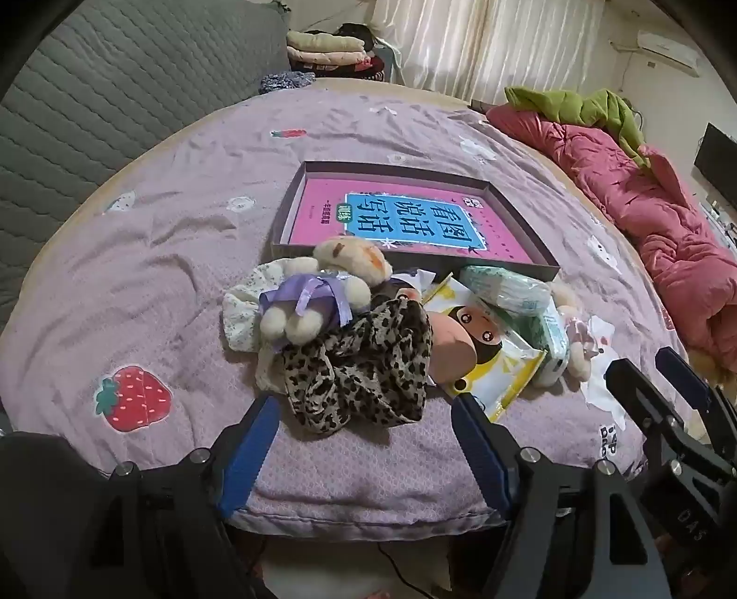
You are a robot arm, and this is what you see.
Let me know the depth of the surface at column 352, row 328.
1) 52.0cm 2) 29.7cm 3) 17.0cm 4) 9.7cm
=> 3
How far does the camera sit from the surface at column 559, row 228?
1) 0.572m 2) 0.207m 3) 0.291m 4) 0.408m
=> 4
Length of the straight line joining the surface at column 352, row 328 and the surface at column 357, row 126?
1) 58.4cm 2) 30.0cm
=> 1
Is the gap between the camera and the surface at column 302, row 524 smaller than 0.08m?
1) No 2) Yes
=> 1
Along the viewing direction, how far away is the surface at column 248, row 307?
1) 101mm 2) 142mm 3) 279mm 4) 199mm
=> 4
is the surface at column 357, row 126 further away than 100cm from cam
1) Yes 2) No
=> 2
